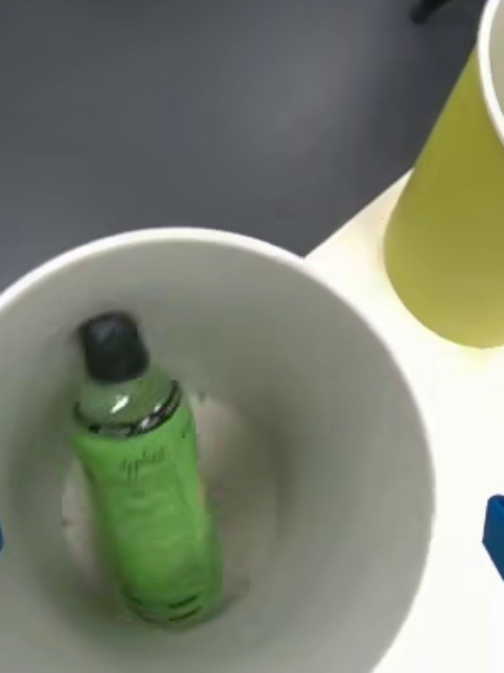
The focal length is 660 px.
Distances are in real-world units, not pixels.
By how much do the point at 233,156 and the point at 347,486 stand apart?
3.925ft

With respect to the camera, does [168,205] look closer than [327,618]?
No

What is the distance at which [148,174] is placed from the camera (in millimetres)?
1407

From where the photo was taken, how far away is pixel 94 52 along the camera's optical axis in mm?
1478

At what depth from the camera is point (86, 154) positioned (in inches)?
55.20

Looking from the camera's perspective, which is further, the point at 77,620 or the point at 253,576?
the point at 253,576

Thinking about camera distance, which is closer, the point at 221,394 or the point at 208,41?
the point at 221,394

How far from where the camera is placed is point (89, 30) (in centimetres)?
149.1

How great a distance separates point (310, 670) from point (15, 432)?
0.185m

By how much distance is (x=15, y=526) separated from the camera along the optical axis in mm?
355

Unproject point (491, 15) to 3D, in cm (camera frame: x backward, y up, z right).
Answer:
(-34.4, 16.9, 12.6)

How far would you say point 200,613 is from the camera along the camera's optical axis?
0.406 metres

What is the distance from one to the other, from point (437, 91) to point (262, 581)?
1.445m

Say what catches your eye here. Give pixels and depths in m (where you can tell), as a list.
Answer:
- green bin (501, 241): 0.373 m
- plastic bottle (151, 501)
- gray bin (350, 459): 0.350 m

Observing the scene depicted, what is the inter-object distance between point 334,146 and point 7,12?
2.642 feet

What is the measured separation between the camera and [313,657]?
0.288 m

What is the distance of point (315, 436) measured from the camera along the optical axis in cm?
39.4

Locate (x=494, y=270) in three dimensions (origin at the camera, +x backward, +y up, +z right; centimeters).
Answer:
(-40.2, 4.0, 14.8)
